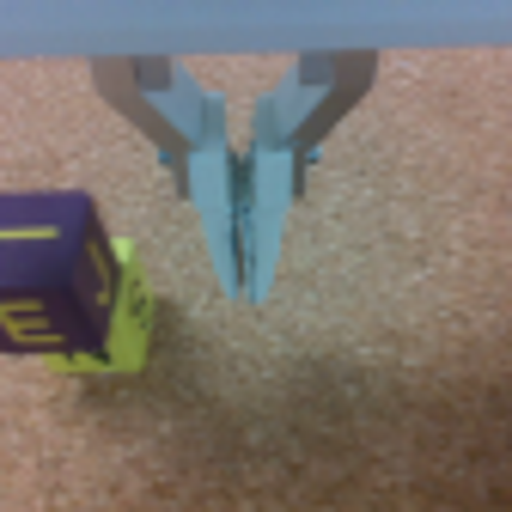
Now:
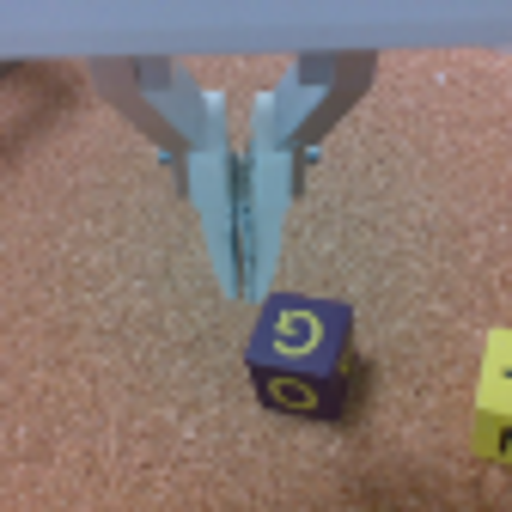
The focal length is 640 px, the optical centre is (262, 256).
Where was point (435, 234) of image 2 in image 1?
[31, 168]
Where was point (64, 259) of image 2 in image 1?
out of view
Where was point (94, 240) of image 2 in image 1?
out of view
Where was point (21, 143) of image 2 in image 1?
out of view
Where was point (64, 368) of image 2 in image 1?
out of view
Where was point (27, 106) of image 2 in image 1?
out of view
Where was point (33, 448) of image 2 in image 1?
out of view
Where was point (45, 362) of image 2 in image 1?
out of view
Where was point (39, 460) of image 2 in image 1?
out of view
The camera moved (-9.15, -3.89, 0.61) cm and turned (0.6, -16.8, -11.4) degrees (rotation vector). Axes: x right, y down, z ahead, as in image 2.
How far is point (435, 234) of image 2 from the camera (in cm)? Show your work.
In image 1: (31, 168)
Lens distortion: small
Corrected for the turn = (31, 168) rotated by (-0.6, 16.8, 11.4) degrees = (247, 156)
Parallax in x = 247 - 435 = -188 px
Pixels from centre = 247 - 262 = -15 px
Depth = (focal length * move right - pixels from centre * move ahead) / parallax = (640 * (-9.15) - (-15) * 0.61) / (-188) = (-5856 - (-9.15)) / (-188) = -5846.85 / (-188) = 31.1 cm
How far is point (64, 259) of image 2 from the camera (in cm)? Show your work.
In image 1: out of view, so can't triangulate
Estimated depth ≈ 34.7 cm
